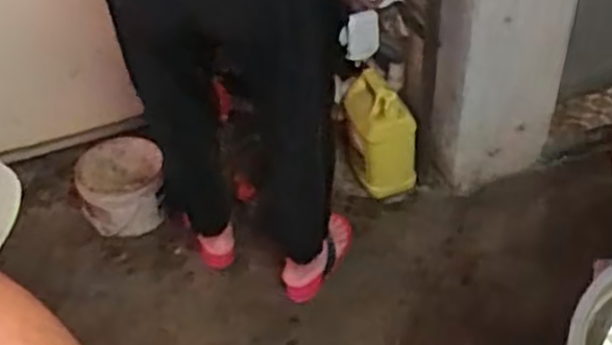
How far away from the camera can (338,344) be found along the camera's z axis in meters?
1.749

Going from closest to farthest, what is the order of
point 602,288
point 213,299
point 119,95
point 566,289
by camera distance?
point 602,288 < point 566,289 < point 213,299 < point 119,95

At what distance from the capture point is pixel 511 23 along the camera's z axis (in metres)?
1.647

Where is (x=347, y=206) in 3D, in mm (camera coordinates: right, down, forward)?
(113, 93, 2053)

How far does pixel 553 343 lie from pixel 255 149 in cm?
95.7

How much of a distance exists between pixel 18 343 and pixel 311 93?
1.719 metres

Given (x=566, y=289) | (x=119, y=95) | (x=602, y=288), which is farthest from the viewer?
(x=119, y=95)

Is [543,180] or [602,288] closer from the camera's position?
[602,288]

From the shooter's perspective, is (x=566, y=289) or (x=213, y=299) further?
(x=213, y=299)

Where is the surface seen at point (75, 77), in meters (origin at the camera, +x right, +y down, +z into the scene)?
(-0.578, -0.238, 2.046)

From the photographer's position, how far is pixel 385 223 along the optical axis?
1977mm

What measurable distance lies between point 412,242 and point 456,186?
0.249 meters

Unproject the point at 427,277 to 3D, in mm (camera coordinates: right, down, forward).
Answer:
(299, 258, 1846)

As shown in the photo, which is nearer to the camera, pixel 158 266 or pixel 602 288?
pixel 602 288

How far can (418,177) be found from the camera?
2.105 meters

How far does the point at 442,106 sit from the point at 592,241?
0.509 m

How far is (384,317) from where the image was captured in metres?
1.782

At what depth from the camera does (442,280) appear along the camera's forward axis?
6.002ft

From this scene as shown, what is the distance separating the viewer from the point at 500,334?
5.505 ft

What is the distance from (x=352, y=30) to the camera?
1.999m

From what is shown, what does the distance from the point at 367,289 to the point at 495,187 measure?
45.8cm

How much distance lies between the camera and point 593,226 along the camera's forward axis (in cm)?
177.7

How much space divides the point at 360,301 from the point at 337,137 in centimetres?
49.2
